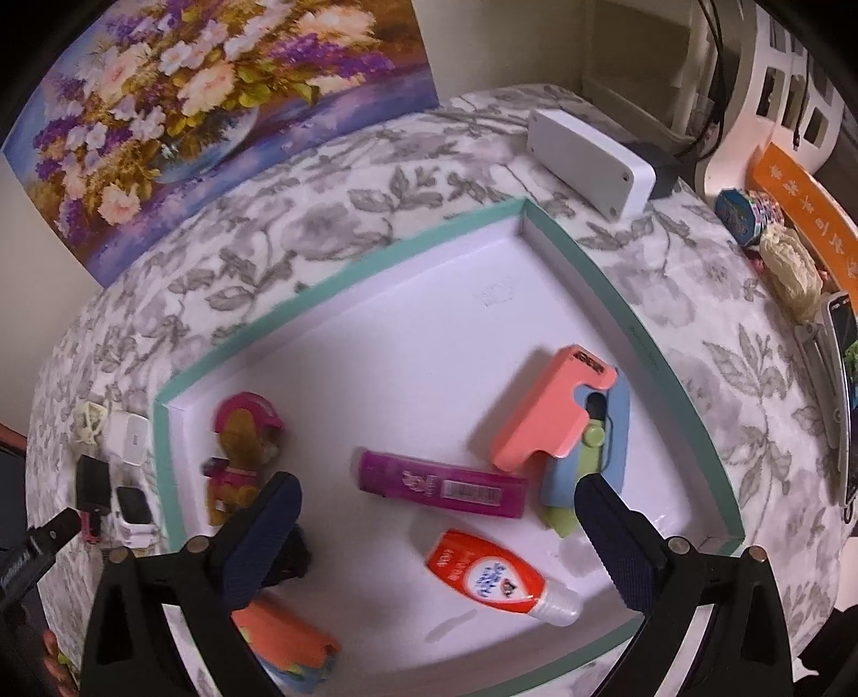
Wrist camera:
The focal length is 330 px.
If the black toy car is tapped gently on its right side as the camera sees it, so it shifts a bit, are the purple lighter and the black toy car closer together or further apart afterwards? further apart
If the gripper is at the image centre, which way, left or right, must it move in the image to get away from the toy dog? right
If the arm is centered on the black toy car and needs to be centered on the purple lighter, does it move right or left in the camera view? right
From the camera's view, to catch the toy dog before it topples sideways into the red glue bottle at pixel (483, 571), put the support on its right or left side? right
